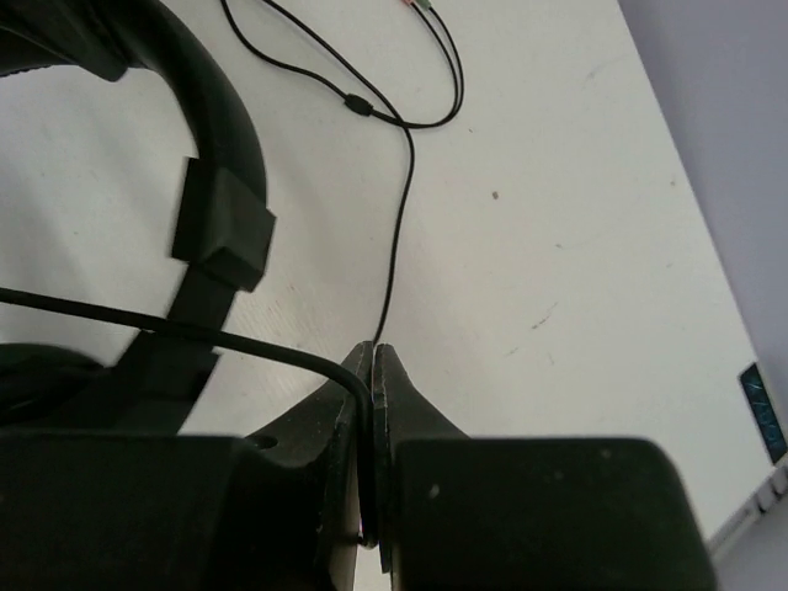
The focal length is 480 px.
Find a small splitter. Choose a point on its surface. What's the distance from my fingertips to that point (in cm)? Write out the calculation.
Where the fingertips would meet: at (373, 356), depth ≈ 14.9 cm
Small splitter: at (356, 108), depth ≈ 35.1 cm
Ahead = object depth - fingertip depth = 35.1 - 14.9 = 20.2 cm
Right of the fingertips ≈ -2.1 cm
Down from the fingertips ≈ -15.8 cm
Straight-line distance = √(ahead² + right² + down²) = √(20.2² + (-2.1)² + (-15.8)²) = 25.7 cm
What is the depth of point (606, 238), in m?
0.431
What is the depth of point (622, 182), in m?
0.441
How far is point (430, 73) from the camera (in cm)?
37.7
